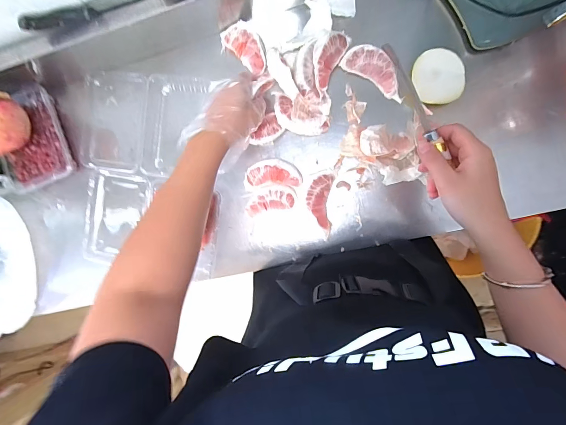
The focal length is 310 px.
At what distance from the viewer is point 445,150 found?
36.3 centimetres

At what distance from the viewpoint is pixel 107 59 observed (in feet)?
1.988

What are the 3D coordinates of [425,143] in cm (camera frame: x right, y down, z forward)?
(16.4, -7.9, 35.8)

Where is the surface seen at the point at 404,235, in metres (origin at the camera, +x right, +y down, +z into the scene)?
(0.210, 0.040, 0.538)

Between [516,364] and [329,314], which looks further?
[329,314]

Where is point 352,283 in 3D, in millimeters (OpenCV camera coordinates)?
(76, 78, 343)

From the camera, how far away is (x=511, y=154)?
0.521 metres

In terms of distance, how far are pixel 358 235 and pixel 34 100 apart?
0.616 m

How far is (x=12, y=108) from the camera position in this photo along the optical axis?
1.960 ft

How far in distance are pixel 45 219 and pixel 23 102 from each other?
22.0cm

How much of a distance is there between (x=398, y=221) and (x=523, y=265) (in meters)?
0.216

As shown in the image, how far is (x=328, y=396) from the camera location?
179mm

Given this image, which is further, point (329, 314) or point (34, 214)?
point (34, 214)

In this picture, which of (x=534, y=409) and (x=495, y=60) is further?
(x=495, y=60)

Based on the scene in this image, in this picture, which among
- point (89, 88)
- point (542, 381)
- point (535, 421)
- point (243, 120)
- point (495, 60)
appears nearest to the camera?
point (535, 421)

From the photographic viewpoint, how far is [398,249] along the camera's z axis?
0.453 meters

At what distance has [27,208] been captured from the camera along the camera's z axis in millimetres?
599

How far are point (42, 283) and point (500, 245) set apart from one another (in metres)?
0.771

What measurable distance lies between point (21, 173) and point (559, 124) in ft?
3.018

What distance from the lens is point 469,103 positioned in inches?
20.37

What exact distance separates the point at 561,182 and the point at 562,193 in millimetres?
19

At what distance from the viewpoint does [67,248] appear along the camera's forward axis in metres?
0.640

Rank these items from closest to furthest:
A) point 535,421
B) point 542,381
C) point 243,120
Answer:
1. point 535,421
2. point 542,381
3. point 243,120
